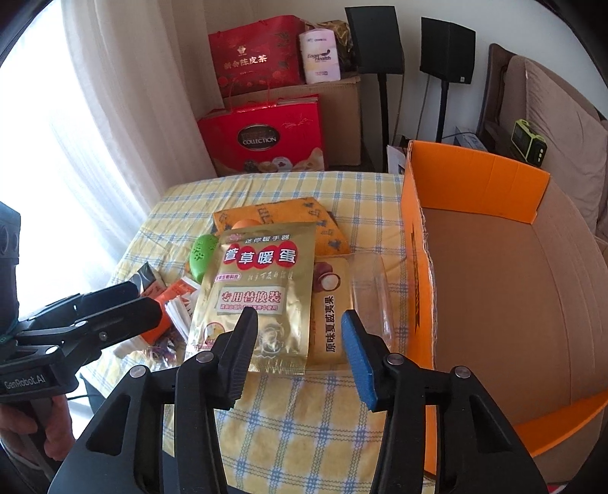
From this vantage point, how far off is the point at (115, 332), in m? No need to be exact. 0.08 metres
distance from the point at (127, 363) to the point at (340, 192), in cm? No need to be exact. 36 centimetres
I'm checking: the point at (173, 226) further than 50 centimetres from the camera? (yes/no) no
